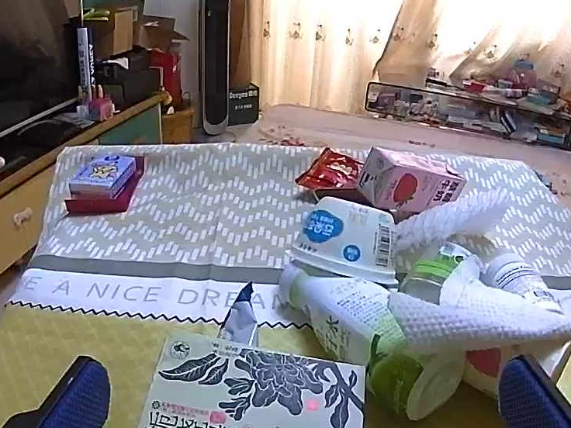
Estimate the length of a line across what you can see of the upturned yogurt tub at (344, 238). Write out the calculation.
Real size ≈ 7.1 cm
Opposite edges: (301, 228), (393, 248)
Size in pixels = √((393 − 301)² + (248 − 228)²) = 94 px
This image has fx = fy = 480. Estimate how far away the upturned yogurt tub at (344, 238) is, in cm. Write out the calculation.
Depth = focal length × real size ÷ size in pixels = 480 × 7.1 ÷ 94 = 36.3 cm
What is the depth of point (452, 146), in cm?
228.1
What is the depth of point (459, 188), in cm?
49.9
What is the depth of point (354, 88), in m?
2.93
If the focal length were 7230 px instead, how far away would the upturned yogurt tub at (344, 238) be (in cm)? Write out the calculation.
Depth = focal length × real size ÷ size in pixels = 7230 × 7.1 ÷ 94 = 546.1 cm
